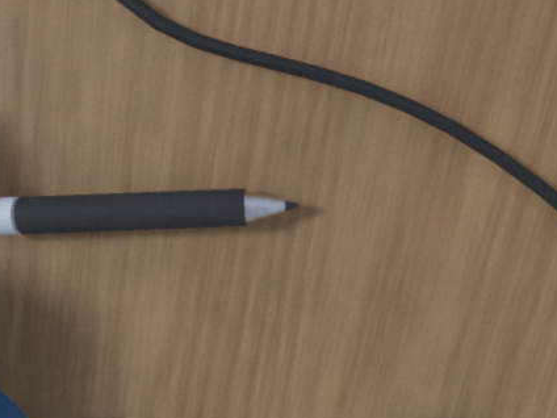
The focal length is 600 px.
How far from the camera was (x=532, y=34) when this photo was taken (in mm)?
181

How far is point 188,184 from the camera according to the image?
0.19 meters

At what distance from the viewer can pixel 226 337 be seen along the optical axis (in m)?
0.20

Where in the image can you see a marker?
(129, 210)

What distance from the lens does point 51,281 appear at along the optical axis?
199 mm

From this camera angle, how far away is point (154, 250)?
0.20 metres

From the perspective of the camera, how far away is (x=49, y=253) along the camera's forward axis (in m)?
0.20

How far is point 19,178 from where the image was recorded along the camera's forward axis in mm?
191

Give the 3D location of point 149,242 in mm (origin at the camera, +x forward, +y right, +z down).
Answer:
(195, -42, 11)

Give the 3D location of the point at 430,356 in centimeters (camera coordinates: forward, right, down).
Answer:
(20.4, 5.3, 5.1)

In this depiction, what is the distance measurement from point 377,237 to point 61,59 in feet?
0.37

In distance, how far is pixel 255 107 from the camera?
0.609 ft
